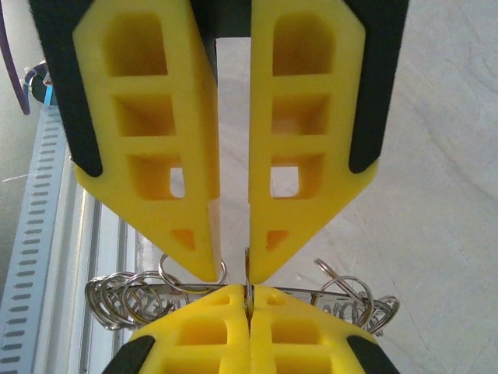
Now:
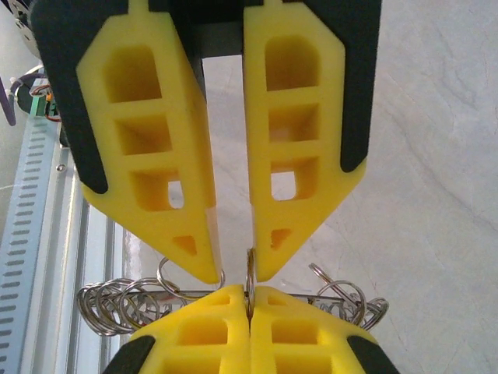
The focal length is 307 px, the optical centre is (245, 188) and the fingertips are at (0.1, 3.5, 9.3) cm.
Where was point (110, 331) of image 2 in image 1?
[115, 324]
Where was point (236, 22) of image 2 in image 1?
out of view
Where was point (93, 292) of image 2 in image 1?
[99, 285]
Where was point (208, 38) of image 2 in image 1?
[225, 14]
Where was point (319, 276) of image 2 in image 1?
[324, 271]
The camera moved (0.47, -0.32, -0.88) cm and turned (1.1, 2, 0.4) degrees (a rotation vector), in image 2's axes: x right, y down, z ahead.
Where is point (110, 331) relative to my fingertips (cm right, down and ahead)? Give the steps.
Match in image 1: (115, 324)
Lens distortion: small
Corrected for the turn = (115, 324) rotated by (-1.1, -2, -0.4) degrees = (102, 334)
Disparity in x = 102 - 110 = -8 px, too small to triangulate
Depth ≈ 13.9 cm
Right of the camera ≈ -6.2 cm
Down from the camera ≈ 6.6 cm
From the fingertips = (right, down, depth) - fingertips = (-6.2, 6.6, 13.9) - (0.1, 3.5, 9.3) = (-6.3, 3.1, 4.6) cm
Would closing now pinch that exact spot? no
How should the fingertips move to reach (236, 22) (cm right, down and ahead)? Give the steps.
Match in image 1: out of view, so can't triangulate
Depth ≈ 9.0 cm
Right of the camera = (x - centre x) · depth / focal length = (236 - 245) · 9.0 / 307 = -0.3 cm
Down from the camera = (y - centre y) · depth / focal length = (22 - 188) · 9.0 / 307 = -4.9 cm
From the fingertips = (right, down, depth) - fingertips = (-0.3, -4.9, 9.0) - (0.1, 3.5, 9.3) = (-0.4, -8.4, -0.3) cm
Would closing now pinch that exact spot? no
